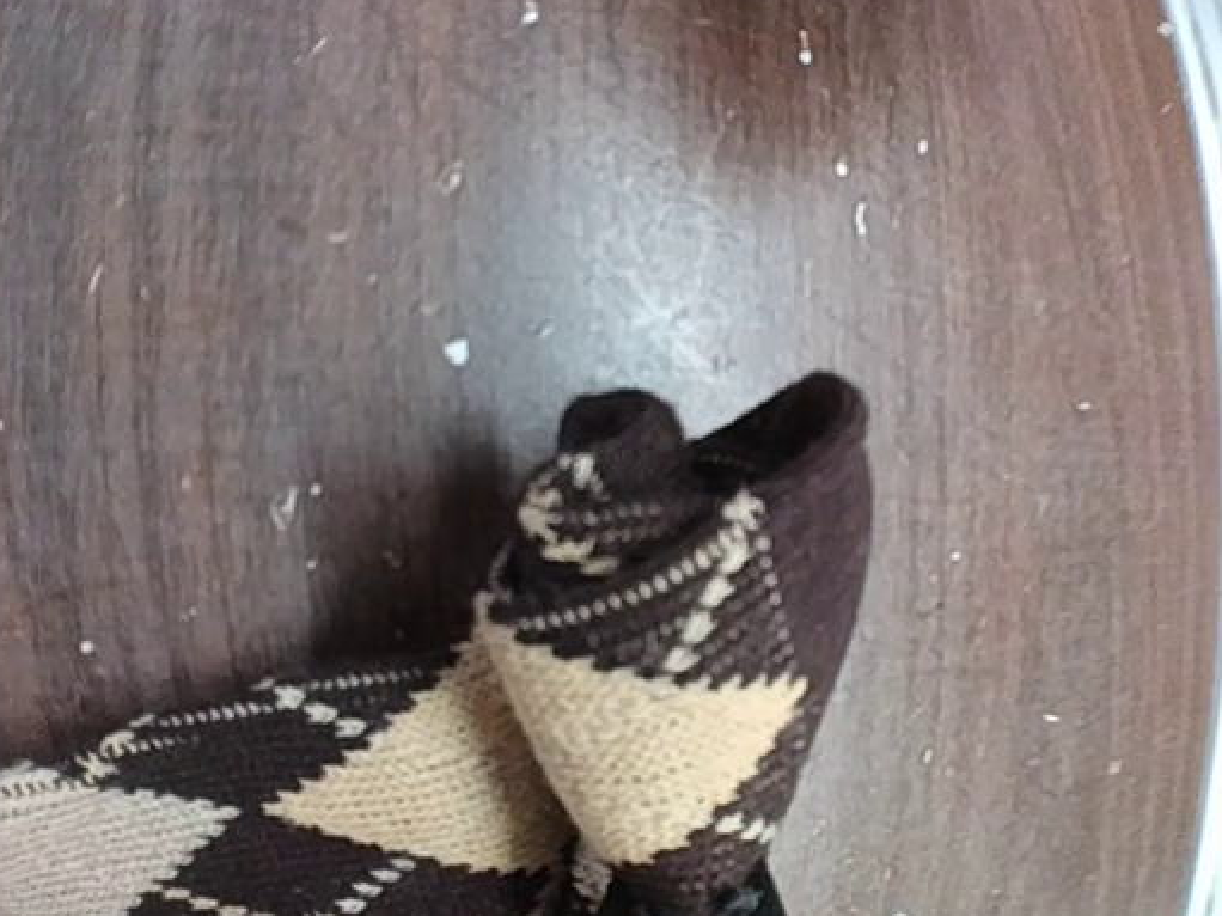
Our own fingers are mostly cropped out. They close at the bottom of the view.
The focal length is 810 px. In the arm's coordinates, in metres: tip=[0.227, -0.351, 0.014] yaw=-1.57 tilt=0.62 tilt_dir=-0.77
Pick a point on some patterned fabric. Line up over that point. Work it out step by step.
Patterned fabric: pixel (390, 843)
Spot straight below the gripper: (643, 847)
Gap right in the image ≈ -0.037 m
Gap up in the image ≈ 0.016 m
Image right, in the arm's axes = (cos(yaw), sin(yaw)) = (cos(-1.57), sin(-1.57)) = (0.001, -1.000)
Image up, in the arm's axes = (-sin(yaw), cos(yaw)) = (1.000, 0.001)
Move = gap right × image right + gap up × image up = -0.037 × (0.001, -1.000) + 0.016 × (1.000, 0.001) = (0.016, 0.037) m
Target = tip + move = (0.227, -0.351) + (0.016, 0.037) = (0.243, -0.314) m
Length of the move = √(0.016² + 0.037²) = 0.040 m
Lined up before moving (within 0.02 m)? 0.040 ≥ 0.02, so no
